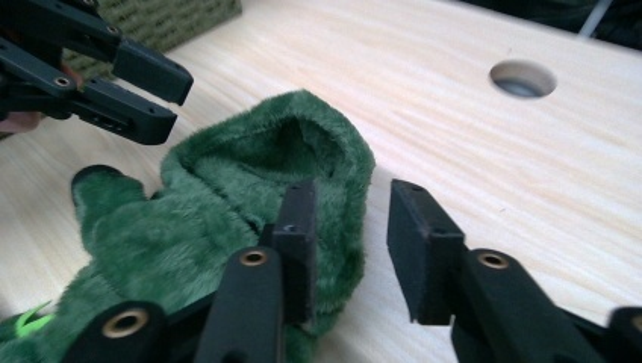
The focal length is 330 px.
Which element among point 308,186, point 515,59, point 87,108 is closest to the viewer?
point 308,186

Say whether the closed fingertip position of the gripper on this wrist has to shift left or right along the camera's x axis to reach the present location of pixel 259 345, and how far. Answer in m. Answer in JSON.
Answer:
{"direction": "left", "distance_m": 0.018}

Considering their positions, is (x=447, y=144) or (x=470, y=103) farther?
(x=470, y=103)

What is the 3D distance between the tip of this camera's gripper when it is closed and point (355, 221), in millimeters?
29

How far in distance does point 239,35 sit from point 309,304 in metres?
0.331

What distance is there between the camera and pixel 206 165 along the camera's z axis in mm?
198

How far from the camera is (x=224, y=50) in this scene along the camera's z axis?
1.071 ft

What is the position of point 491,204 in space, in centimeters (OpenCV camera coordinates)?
(10.5, 1.5, 20.2)

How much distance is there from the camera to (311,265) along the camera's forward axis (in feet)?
0.245

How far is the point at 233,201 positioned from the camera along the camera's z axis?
0.179 m

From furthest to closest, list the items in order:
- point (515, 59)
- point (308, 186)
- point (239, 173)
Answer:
1. point (515, 59)
2. point (239, 173)
3. point (308, 186)

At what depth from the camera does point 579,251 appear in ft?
0.590

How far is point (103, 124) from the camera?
0.528ft

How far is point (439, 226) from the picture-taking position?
0.077m

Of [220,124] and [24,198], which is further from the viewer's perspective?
[24,198]

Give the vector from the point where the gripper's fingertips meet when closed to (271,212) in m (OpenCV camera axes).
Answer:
(-0.034, 0.010, 0.060)

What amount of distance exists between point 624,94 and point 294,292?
12.04 inches

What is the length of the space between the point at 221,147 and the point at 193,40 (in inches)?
8.06

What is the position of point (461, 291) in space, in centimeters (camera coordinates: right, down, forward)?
(3.0, 2.4, 7.1)

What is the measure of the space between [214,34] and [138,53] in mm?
186

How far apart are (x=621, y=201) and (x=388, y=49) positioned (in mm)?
211

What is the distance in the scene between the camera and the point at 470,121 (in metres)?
0.244

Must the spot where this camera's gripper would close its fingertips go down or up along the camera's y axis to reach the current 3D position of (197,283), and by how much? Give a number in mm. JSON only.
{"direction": "down", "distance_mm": 33}

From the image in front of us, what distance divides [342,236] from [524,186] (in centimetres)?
14.0

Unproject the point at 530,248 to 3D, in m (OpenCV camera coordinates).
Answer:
(0.118, 0.038, 0.183)

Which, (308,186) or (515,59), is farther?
(515,59)

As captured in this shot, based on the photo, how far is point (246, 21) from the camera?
14.04 inches
